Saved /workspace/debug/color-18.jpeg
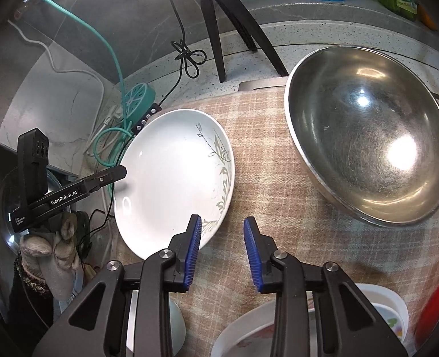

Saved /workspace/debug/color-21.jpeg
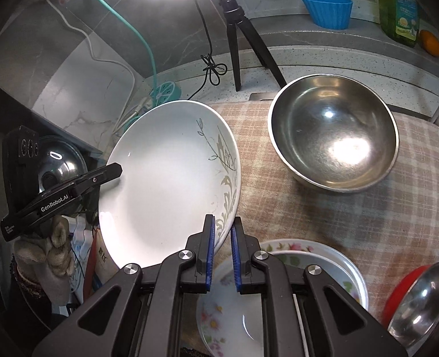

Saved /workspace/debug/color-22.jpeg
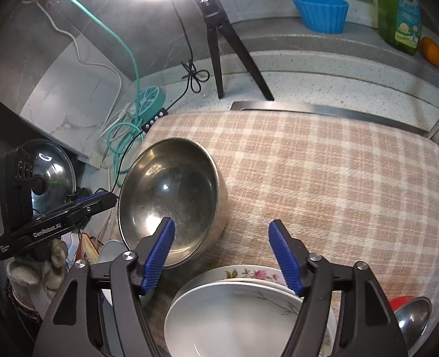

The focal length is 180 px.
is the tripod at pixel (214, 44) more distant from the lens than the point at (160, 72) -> nope
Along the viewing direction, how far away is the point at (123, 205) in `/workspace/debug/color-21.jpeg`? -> 7.2 inches
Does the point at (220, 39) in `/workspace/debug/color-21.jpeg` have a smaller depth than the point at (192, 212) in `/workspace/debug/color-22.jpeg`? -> nope
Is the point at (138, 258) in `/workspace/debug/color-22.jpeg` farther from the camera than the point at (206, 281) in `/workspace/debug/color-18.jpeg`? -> nope
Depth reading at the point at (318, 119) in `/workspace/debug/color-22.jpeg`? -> 8.4 inches
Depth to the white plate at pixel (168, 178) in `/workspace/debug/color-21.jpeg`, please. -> 6.9 inches
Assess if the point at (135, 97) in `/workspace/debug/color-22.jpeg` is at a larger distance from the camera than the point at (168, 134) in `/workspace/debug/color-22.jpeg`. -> yep
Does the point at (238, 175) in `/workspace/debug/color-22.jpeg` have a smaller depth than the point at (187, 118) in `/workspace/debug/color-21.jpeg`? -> nope
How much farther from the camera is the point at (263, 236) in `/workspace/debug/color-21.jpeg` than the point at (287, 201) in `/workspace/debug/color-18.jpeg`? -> 2.0 inches
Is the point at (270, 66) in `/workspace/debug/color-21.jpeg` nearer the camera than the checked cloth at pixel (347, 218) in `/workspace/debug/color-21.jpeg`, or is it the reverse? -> the checked cloth at pixel (347, 218) in `/workspace/debug/color-21.jpeg`
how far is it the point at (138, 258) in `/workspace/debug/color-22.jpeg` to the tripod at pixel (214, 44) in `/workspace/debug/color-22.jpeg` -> 11.4 inches
